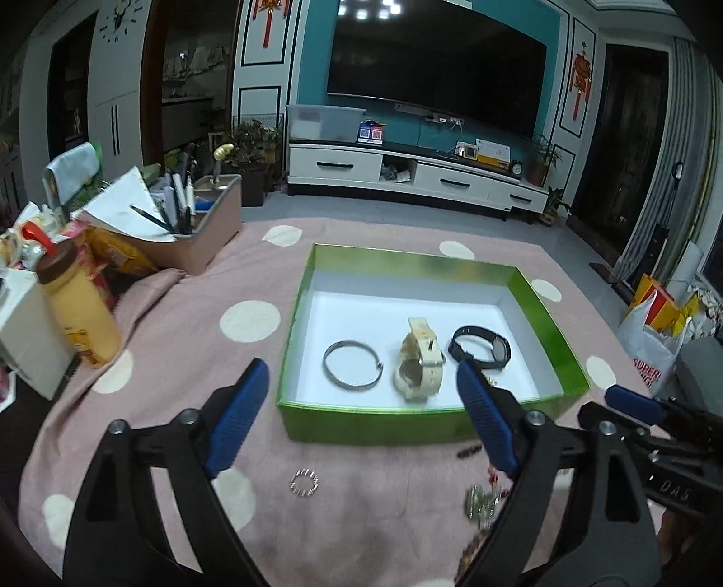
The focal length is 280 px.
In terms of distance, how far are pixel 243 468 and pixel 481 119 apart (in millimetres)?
2304

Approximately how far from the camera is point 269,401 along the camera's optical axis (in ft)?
0.76

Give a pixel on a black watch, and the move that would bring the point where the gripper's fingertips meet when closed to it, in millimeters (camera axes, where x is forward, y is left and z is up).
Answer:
[481,349], offset (182, -147, -42)

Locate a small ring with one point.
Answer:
[304, 482]

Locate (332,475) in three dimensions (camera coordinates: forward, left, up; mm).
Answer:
(185, 23, -152)

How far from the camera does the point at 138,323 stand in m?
0.27

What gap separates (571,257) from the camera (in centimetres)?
170.2

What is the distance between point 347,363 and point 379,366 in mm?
33

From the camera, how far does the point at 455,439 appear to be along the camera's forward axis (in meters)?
0.21

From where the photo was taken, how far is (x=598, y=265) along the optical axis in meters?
1.66

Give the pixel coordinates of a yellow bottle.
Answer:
(77, 312)

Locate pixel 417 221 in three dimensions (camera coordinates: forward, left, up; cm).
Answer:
(168.9, -35.1, 40.6)

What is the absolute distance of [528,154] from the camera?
188.3 centimetres

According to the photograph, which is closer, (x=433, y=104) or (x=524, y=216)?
(x=433, y=104)

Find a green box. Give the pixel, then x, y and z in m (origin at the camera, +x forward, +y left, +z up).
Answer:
(407, 427), at (0.182, -0.033, -0.102)

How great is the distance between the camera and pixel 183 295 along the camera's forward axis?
1.043 feet

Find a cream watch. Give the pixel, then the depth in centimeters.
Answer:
[420, 361], 22.2 centimeters

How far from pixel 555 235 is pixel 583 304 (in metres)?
2.10

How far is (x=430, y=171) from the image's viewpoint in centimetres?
171.8

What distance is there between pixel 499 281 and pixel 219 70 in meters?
4.05

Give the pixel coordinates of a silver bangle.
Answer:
[351,370]

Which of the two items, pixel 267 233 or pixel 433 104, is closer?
pixel 267 233
